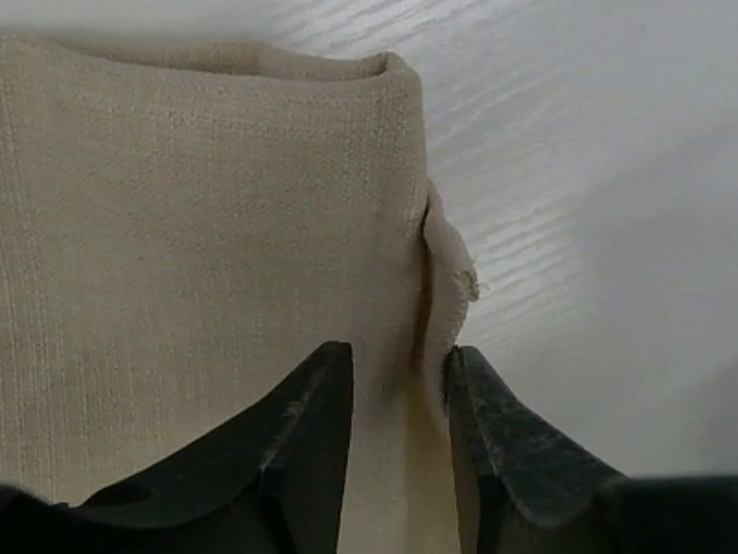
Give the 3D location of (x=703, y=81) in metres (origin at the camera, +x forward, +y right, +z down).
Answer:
(0.197, 0.095, -0.055)

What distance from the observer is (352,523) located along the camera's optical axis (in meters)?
0.189

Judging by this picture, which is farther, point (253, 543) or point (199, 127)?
point (199, 127)

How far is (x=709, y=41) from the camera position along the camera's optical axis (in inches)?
7.63

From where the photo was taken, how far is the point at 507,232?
0.197 metres

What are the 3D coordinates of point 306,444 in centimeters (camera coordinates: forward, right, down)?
(9.7, -0.8, 2.2)

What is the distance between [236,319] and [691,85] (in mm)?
140

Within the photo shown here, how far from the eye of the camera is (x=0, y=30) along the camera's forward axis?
164mm

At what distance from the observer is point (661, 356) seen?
0.217 meters

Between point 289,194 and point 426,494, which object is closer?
point 289,194

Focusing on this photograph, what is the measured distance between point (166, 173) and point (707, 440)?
0.614 ft

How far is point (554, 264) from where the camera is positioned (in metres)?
0.202

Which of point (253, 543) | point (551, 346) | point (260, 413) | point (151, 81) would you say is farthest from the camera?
point (551, 346)

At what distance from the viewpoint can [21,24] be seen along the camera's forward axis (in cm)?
16.4

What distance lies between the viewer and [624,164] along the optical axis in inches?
7.82

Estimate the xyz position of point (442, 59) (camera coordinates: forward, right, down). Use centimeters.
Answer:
(18.3, 1.9, -5.5)

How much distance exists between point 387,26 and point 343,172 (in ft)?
0.149

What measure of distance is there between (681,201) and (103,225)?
0.512ft

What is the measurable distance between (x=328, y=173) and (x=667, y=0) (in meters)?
0.108

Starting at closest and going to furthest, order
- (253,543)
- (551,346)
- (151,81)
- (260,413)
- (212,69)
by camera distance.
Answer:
(253,543) < (260,413) < (151,81) < (212,69) < (551,346)

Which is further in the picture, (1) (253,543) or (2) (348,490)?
(2) (348,490)

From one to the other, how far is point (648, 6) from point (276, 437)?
15.8cm

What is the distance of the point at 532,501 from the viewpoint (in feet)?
0.227
